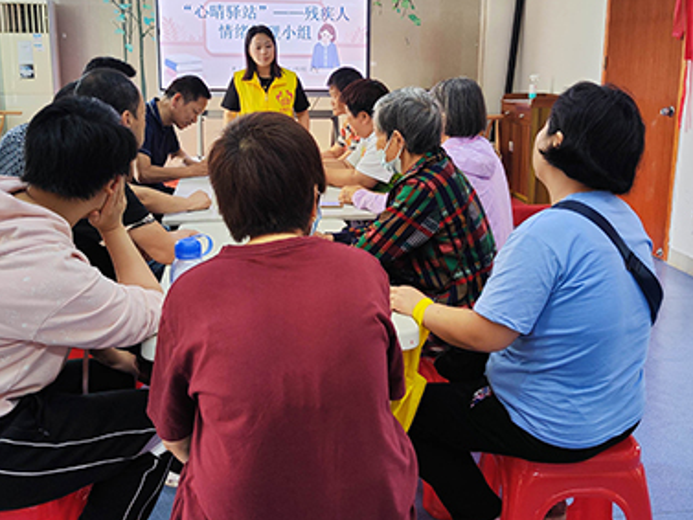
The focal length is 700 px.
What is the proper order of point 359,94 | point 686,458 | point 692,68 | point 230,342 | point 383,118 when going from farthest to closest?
point 692,68 → point 359,94 → point 686,458 → point 383,118 → point 230,342

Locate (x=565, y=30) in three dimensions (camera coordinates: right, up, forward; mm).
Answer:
(1884, 1984, 5992)

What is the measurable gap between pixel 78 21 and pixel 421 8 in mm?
3340

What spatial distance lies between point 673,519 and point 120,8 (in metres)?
6.27

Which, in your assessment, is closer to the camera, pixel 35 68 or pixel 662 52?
pixel 662 52

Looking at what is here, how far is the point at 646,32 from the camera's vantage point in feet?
15.8

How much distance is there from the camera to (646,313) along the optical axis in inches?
53.9

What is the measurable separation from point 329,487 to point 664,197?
4.42 metres

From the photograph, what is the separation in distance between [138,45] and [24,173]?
5.80 meters

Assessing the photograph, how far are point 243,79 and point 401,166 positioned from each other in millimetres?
2510

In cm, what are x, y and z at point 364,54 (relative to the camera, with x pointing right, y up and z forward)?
(17, 195, 657)

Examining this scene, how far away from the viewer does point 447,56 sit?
7124 mm

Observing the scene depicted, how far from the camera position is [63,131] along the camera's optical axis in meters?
1.30

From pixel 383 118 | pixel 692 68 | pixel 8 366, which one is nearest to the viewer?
pixel 8 366

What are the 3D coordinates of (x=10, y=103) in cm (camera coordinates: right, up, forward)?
(-307, 143, 630)

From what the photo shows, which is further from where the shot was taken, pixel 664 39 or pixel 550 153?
pixel 664 39

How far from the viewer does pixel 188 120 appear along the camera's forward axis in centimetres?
326

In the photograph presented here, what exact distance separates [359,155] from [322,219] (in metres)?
0.90

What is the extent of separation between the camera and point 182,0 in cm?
619

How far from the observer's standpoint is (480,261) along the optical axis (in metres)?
1.86

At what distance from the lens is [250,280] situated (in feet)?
3.04

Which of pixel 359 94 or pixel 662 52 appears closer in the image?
pixel 359 94

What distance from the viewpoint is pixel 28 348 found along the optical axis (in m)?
1.23
